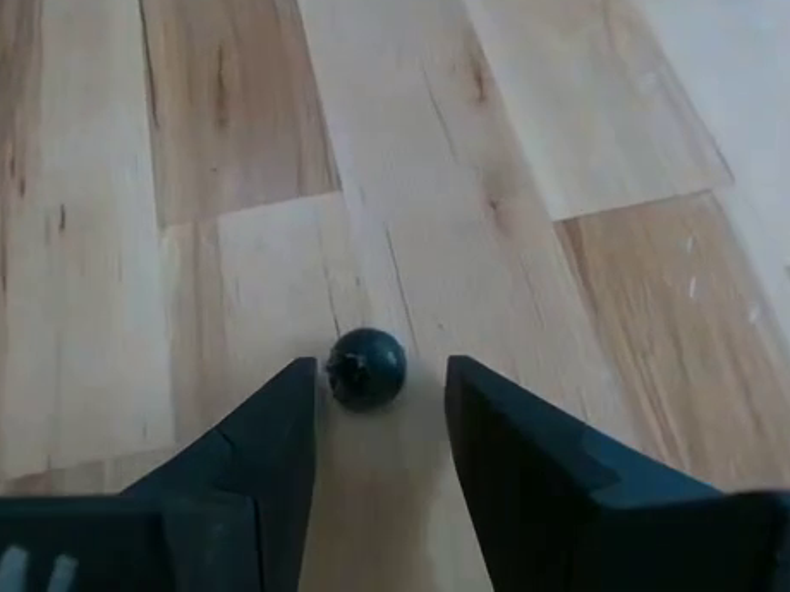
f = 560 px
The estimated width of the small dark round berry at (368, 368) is 0.016 m.
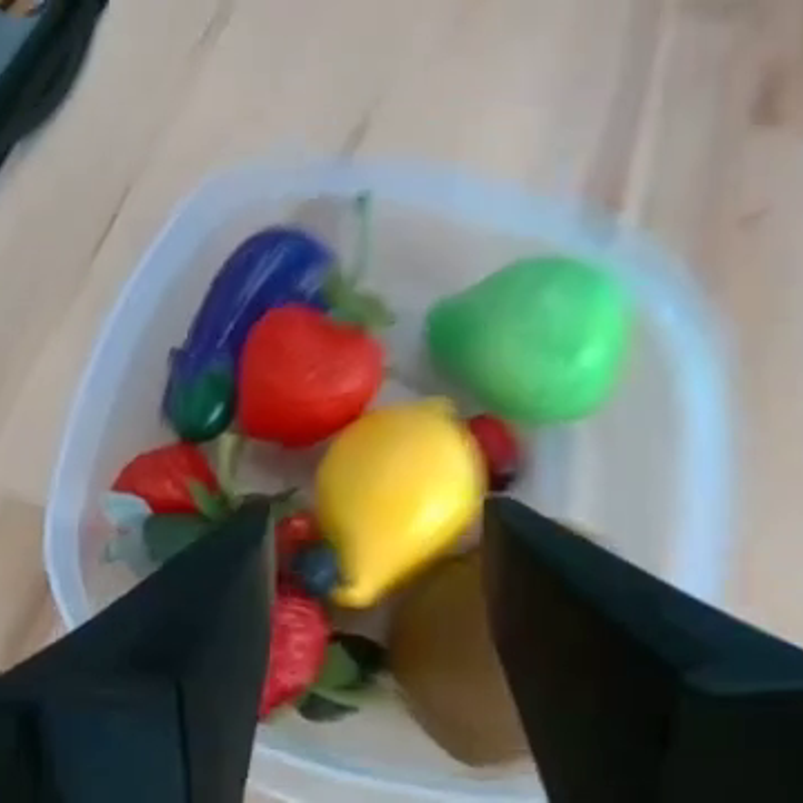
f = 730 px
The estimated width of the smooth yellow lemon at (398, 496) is 0.043 m.
